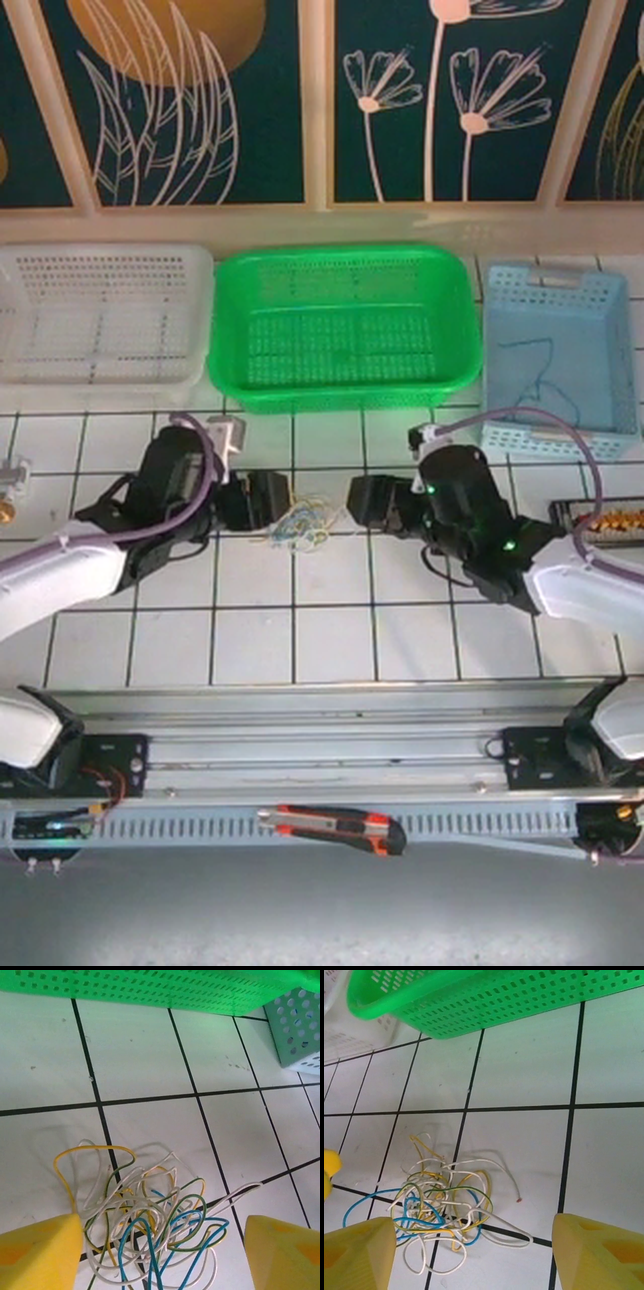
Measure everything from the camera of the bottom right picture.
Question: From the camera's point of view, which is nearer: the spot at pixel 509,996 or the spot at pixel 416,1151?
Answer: The spot at pixel 509,996

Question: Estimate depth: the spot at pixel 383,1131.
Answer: 12.3 in

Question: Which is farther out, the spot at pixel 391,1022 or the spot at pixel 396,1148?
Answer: The spot at pixel 391,1022

